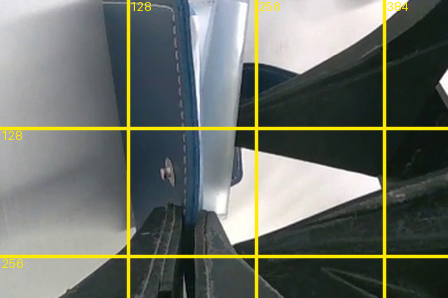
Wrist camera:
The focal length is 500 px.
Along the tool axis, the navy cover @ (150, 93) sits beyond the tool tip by 1.7 inches.
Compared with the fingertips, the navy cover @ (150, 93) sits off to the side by 0.6 inches to the left.
